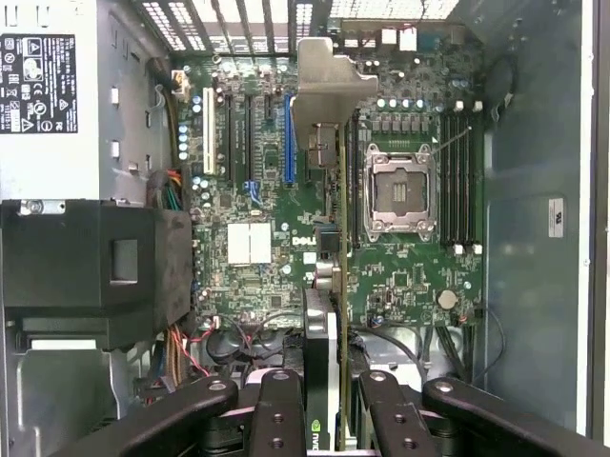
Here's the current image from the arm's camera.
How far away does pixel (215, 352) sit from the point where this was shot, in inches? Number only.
15
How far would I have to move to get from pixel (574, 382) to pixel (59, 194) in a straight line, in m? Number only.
0.37
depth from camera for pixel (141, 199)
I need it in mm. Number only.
312
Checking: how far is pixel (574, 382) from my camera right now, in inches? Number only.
10
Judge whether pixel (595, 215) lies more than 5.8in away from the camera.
Yes.
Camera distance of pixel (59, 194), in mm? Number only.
242
